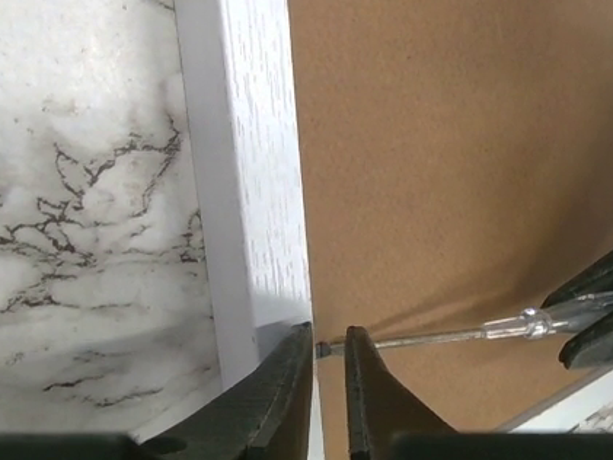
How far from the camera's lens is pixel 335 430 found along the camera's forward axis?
171 mm

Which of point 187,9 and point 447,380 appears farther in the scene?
point 447,380

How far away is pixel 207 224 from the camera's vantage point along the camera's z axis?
15.6 cm

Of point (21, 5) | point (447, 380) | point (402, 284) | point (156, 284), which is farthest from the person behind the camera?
point (447, 380)

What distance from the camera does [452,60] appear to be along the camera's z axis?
0.180 m

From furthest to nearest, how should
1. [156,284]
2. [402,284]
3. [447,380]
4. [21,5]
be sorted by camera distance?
[447,380], [402,284], [156,284], [21,5]

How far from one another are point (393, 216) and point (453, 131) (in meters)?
0.036

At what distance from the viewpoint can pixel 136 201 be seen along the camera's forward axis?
15.0 centimetres

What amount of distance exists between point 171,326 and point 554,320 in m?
0.121

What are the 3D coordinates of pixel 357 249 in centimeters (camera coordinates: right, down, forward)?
(1.5, 0.6, 16.9)

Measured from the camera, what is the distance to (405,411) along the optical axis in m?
0.086

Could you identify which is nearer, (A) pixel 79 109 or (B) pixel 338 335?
(A) pixel 79 109

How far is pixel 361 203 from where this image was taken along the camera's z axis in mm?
168

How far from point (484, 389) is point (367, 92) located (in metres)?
0.125

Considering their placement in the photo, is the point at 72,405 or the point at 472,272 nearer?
the point at 72,405

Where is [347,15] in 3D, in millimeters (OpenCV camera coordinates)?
(11, -58, 157)

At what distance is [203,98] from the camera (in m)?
0.143

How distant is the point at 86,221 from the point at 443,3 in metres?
0.121

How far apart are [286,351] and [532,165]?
0.135 metres

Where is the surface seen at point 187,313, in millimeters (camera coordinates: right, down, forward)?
(-33, 24, 162)

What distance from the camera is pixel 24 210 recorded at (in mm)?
137

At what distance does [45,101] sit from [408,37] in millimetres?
99

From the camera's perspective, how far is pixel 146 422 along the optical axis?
6.25 inches
